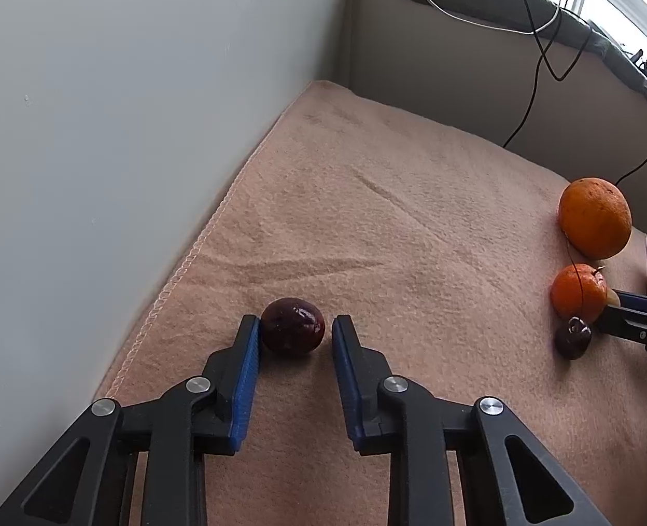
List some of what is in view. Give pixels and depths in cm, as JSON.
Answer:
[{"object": "pink blanket", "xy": [407, 235], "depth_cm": 17.0}, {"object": "dark red cherry", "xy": [292, 327], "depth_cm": 10.9}, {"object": "white wall", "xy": [95, 105], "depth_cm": 5.3}]

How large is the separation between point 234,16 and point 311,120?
132 mm

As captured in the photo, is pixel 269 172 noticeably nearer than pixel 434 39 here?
Yes

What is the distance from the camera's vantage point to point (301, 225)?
6.27 inches

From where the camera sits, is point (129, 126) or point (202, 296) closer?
point (129, 126)

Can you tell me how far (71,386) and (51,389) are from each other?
1.0cm

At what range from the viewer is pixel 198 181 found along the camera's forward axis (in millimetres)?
126

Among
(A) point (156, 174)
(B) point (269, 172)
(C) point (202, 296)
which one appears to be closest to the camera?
(A) point (156, 174)

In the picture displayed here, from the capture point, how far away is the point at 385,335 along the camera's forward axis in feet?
0.431

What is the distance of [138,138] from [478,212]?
0.661 feet

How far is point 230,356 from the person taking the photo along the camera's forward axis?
0.086 metres

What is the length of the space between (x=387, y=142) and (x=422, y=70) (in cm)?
22.1

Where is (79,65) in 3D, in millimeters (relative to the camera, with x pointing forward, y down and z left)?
(42, -41, 51)

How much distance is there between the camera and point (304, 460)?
0.095 m

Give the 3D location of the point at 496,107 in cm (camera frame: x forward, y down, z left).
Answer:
(35.2, -20.6, -24.2)

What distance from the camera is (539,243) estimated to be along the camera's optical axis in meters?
0.194

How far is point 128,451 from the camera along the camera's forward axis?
0.056m

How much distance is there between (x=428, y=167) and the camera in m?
0.219
